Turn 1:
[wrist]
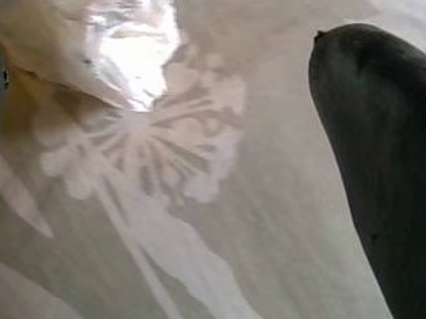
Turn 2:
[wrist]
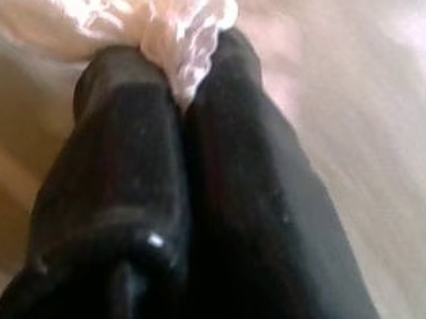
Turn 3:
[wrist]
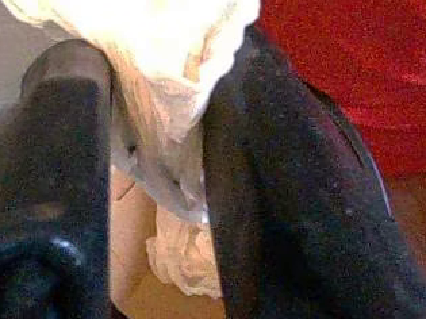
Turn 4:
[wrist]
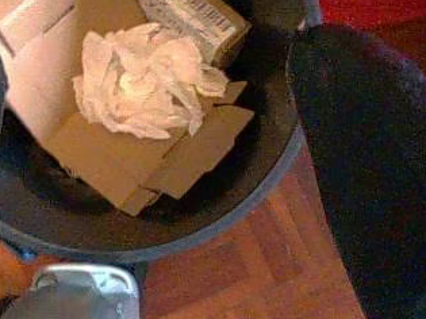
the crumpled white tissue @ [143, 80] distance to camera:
50.5 cm.
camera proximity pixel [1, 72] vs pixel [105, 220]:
Pixel [1, 72].
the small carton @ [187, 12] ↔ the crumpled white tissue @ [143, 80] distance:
7.5 cm.
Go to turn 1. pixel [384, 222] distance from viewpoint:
8.2 cm.
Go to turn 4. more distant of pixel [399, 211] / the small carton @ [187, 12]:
The small carton @ [187, 12].
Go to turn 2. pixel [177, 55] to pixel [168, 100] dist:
1.2 cm.
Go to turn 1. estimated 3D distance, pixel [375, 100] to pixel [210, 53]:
6.5 cm.
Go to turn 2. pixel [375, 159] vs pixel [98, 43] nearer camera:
Pixel [98, 43].
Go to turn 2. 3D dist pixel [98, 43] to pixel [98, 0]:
0.8 cm.
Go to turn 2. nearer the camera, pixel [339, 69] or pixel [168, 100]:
Pixel [168, 100].
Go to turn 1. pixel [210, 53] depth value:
14.0 cm.
